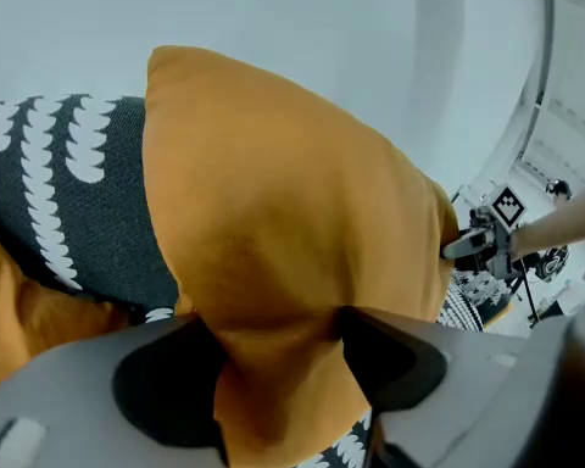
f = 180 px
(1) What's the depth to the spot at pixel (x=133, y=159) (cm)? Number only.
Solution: 16.5
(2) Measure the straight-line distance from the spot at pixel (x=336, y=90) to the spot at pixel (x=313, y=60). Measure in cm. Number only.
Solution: 7.1
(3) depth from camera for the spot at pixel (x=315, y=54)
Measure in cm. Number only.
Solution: 21.2
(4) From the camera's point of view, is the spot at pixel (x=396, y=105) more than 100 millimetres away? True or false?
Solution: True.
